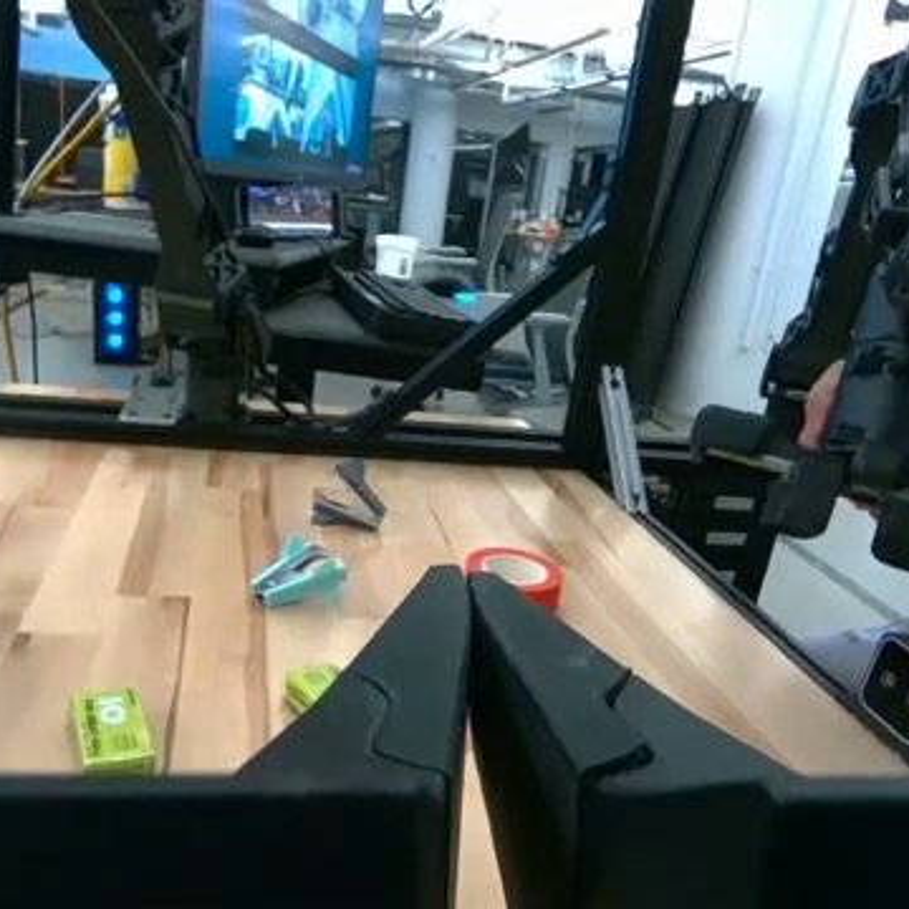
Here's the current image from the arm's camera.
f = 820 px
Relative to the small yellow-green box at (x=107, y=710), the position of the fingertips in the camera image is higher.
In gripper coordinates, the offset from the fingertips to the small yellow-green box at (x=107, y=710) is 5 in left, 7 in down and 8 in forward.
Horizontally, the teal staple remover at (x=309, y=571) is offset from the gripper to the left.
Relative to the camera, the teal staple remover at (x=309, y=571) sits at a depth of 20 in.
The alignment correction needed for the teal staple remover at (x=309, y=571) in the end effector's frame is 2 in left and 7 in down.
